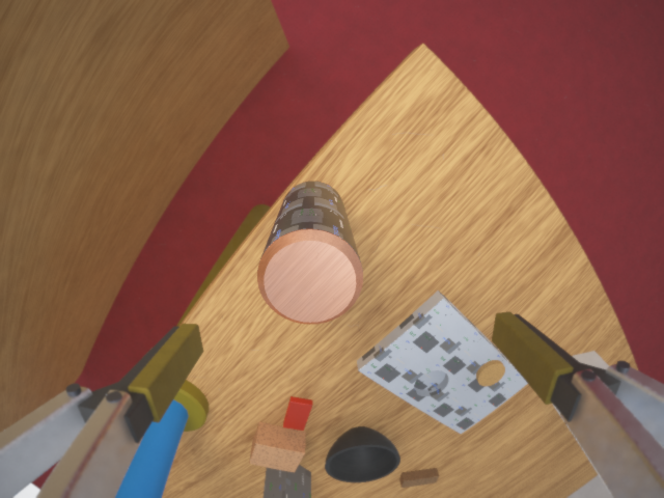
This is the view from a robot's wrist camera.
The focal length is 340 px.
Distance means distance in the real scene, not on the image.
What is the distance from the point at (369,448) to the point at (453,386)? 0.149 m
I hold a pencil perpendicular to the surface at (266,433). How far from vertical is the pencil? 90°
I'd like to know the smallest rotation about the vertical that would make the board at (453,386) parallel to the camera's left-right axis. 43°
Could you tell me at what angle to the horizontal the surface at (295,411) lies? 1°
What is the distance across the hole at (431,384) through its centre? 0.041 m
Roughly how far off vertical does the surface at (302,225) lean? 1°
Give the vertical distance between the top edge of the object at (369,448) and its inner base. 0.043 m
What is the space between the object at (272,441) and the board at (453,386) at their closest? 0.131 m
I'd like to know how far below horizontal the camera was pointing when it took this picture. 68°
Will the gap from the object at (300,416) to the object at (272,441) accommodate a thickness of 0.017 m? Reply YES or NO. NO
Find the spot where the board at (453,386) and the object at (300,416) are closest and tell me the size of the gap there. 0.077 m
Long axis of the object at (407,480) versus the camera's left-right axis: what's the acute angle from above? 0°
